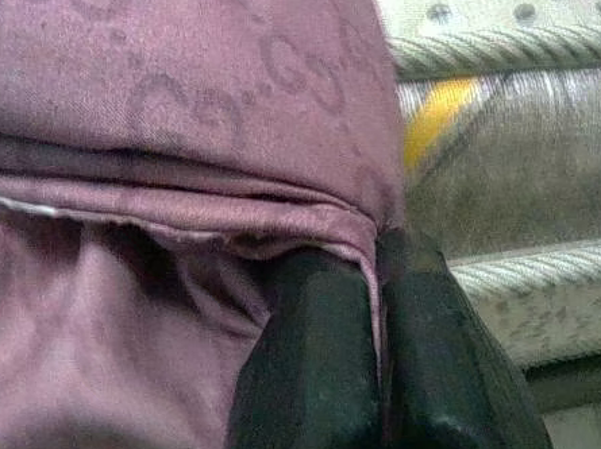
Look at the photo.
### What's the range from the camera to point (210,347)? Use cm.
9.1 cm

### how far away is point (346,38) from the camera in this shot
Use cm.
10.7 cm

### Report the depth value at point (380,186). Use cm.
9.3 cm

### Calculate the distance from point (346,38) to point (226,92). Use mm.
38 mm

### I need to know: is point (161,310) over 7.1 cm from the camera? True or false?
True

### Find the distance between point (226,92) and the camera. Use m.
0.080 m

